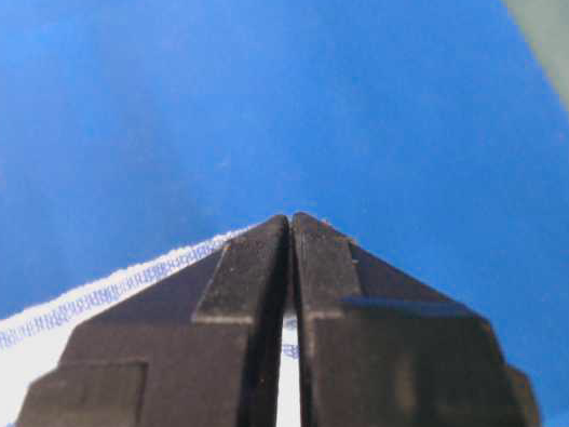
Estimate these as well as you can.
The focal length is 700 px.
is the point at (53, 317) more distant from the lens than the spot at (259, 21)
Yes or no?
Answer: no
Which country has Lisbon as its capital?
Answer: Lisbon is the capital of Portugal.
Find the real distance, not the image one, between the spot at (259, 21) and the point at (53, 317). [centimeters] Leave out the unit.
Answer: 17.5
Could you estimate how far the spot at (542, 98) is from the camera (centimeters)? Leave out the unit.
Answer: 33.6
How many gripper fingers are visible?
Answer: There are two gripper fingers.
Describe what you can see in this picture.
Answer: A dark gripper is over a bright blue surface, with a white area that has a ribbed edge at the lower left and a greenish-grey patch in the top right corner.
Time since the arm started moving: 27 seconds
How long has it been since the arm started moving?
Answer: 27 seconds
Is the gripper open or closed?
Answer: Closed, or nearly so
